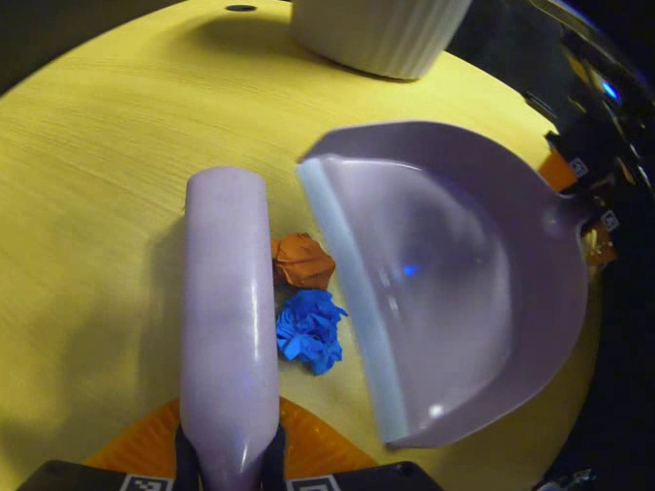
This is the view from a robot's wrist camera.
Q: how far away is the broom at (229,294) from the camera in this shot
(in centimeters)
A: About 11.1 centimeters from the camera.
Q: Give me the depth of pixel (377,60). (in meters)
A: About 0.281 meters.
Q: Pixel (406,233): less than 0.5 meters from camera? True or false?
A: true
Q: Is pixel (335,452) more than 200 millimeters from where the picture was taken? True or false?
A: false
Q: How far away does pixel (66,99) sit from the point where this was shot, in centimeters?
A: Looks like 18.2 centimeters.
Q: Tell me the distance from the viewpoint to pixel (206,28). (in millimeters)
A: Around 295 millimeters.
